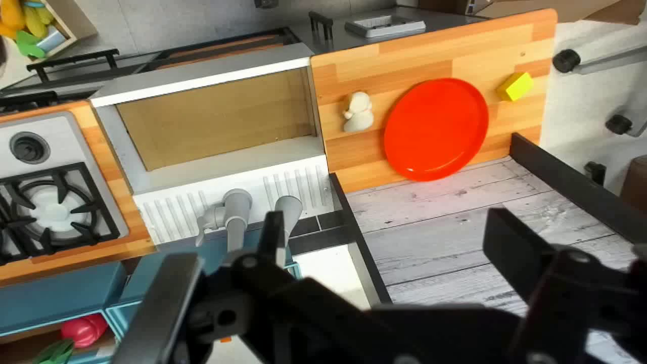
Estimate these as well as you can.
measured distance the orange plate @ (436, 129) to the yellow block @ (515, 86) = 0.138 m.
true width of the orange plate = 0.189 m.
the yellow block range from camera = 0.608 m.
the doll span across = 0.044 m.
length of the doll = 0.064 m.
